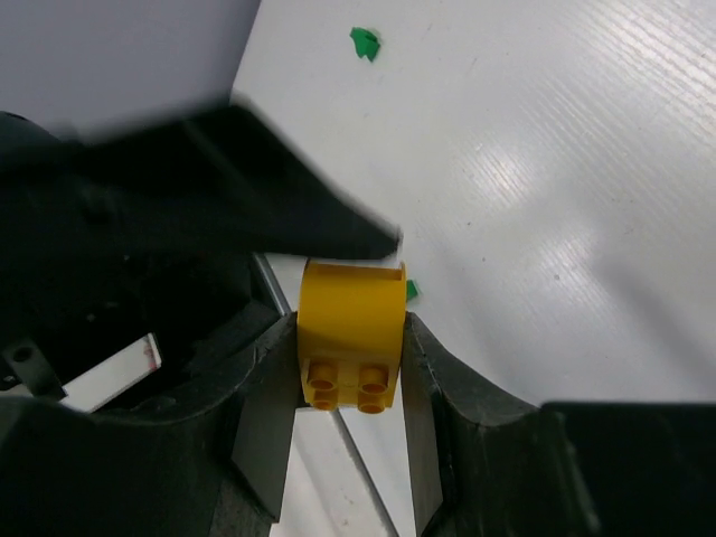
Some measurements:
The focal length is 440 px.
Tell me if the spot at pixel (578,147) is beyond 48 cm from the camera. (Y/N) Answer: N.
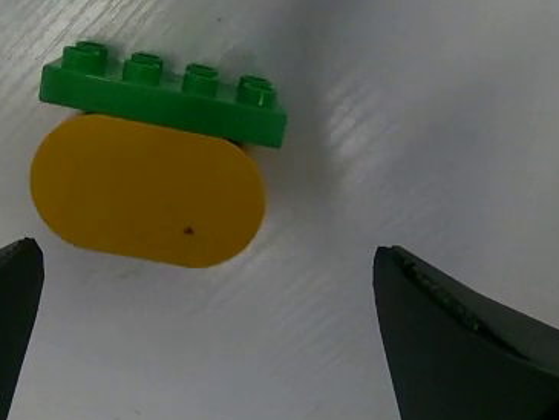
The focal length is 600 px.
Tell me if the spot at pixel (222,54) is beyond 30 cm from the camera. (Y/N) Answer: N.
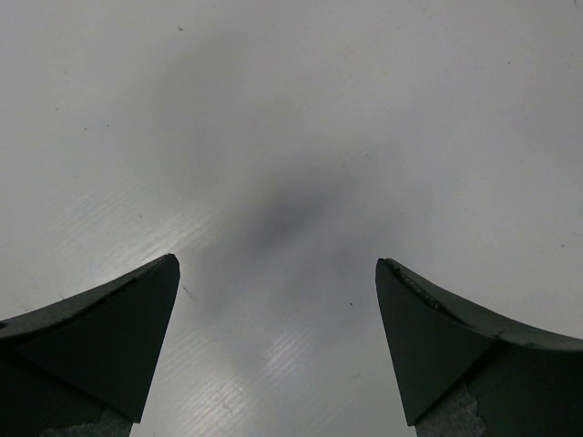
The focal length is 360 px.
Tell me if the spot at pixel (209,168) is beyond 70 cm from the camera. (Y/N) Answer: N.
